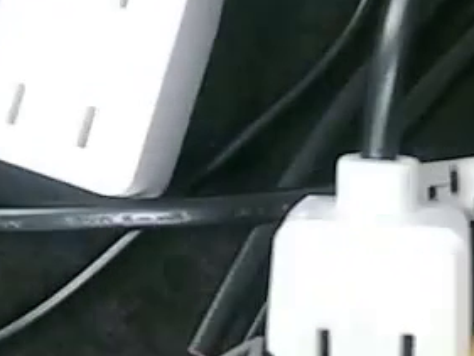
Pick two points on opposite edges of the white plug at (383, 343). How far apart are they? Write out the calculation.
Physical size: about 2.9 cm
Endpoints: (266, 336), (467, 349)
Apparent size = sqrt((467 - 266)^2 + (349 - 336)^2) = 201 px
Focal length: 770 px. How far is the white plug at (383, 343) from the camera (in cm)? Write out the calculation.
Distance = focal length * physical size / apparent size = 770 * 2.9 / 201 = 11.1 cm
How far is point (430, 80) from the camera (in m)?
0.13
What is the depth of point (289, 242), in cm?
11.1
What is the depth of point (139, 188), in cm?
12.5
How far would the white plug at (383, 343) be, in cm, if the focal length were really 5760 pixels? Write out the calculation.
Distance = focal length * physical size / apparent size = 5760 * 2.9 / 201 = 83.1 cm
